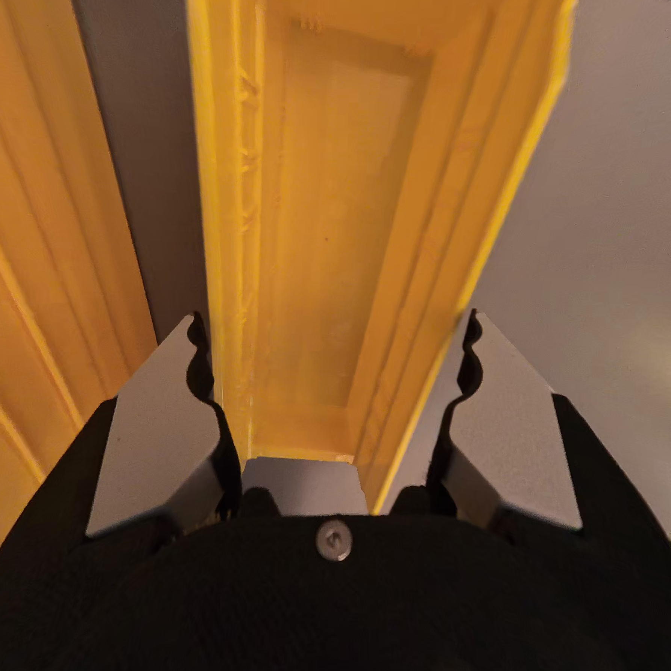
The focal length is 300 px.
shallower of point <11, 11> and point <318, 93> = Point <11, 11>.
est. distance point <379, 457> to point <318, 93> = 0.22 meters.
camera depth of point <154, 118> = 0.17 meters.
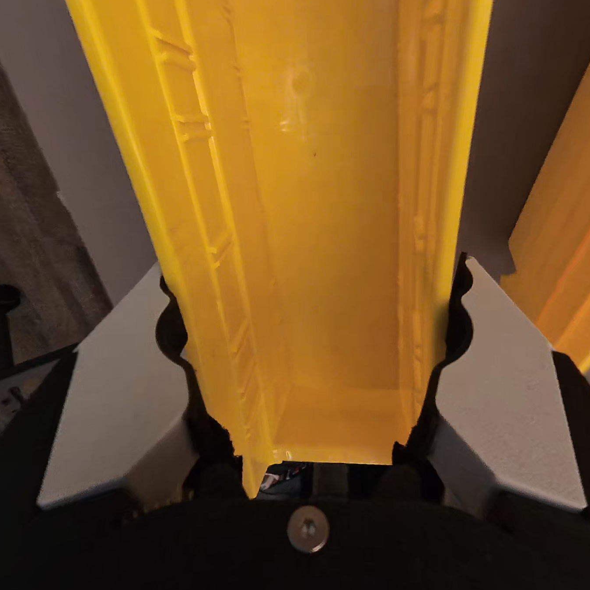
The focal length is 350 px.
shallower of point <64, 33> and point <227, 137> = Point <227, 137>.
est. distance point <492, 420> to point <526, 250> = 0.23 meters.
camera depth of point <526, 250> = 0.25 meters.
